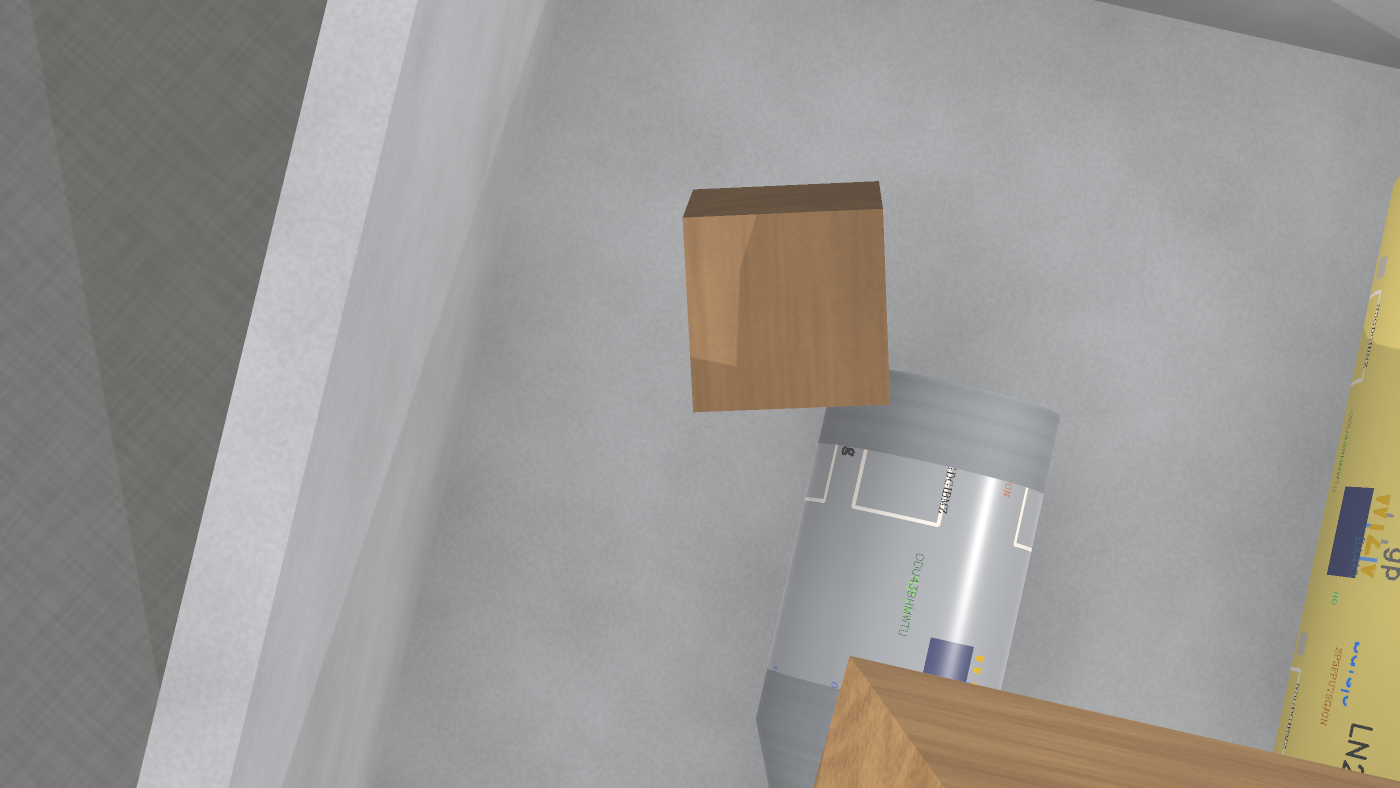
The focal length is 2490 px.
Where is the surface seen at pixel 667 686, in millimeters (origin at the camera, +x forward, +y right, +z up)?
(485, -6, -57)

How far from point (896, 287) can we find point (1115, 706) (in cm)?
9.2

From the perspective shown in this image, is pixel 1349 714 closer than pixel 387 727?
Yes

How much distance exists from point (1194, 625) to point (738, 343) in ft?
0.403

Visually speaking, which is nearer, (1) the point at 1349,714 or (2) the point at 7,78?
(1) the point at 1349,714

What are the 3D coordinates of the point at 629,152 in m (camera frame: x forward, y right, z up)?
(0.492, -0.014, 0.048)

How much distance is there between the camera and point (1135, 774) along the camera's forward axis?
0.359 meters

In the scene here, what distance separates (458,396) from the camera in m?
0.476

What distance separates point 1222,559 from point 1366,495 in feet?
0.185

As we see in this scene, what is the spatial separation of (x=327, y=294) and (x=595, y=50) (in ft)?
0.597

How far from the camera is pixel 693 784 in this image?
19.05 inches

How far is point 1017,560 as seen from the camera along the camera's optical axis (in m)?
0.454

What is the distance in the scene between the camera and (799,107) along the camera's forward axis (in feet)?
1.617

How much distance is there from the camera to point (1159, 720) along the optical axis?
0.484 metres

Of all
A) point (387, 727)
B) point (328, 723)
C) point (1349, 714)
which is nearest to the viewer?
point (328, 723)

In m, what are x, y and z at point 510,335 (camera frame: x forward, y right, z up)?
(0.490, -0.037, 0.011)

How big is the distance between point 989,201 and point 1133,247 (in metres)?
0.030

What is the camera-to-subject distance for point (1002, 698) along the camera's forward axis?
0.386 m

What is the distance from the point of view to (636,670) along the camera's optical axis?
0.485 meters

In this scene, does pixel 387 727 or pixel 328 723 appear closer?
pixel 328 723

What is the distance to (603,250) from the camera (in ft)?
1.611

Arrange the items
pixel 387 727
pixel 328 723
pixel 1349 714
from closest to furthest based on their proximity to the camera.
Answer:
pixel 328 723 < pixel 1349 714 < pixel 387 727

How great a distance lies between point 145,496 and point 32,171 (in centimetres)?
6.9
